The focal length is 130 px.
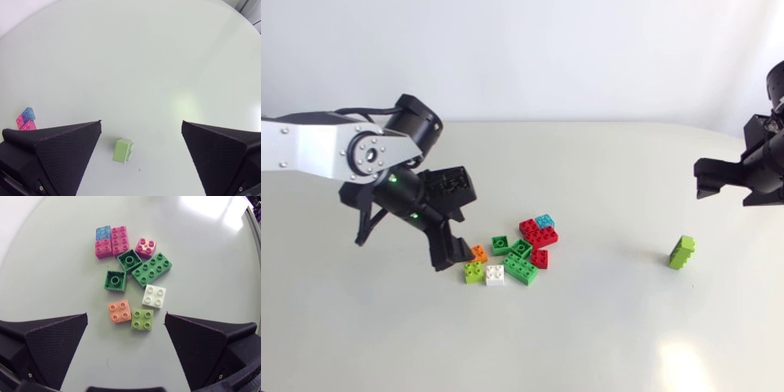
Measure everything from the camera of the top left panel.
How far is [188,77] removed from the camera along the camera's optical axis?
262 millimetres

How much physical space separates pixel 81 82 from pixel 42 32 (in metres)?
0.282

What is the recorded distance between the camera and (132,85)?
26.9 cm

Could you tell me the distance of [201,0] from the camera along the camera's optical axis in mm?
319

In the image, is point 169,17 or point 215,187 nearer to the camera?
point 215,187

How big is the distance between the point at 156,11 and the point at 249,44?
318 millimetres

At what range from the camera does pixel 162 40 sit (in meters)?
0.288

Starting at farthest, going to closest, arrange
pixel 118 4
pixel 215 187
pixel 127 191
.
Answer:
pixel 118 4 → pixel 127 191 → pixel 215 187

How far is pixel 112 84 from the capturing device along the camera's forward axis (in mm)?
273

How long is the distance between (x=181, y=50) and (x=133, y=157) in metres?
0.256

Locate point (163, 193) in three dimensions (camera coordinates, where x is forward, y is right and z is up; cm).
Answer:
(21.2, 6.0, -19.7)

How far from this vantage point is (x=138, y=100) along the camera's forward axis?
0.260 m

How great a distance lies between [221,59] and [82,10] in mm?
440

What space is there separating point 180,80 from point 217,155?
220 millimetres

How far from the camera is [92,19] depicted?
32.7 cm

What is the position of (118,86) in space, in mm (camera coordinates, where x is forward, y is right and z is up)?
(271, -24, 24)

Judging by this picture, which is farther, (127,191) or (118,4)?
(118,4)

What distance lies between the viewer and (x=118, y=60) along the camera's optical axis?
28.5cm

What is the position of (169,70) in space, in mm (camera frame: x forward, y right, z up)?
(268, 84, 58)

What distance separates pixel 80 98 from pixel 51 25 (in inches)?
12.02

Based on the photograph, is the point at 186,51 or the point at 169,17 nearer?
the point at 186,51

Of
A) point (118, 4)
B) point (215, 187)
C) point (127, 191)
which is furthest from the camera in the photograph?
point (118, 4)

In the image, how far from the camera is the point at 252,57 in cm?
25.6
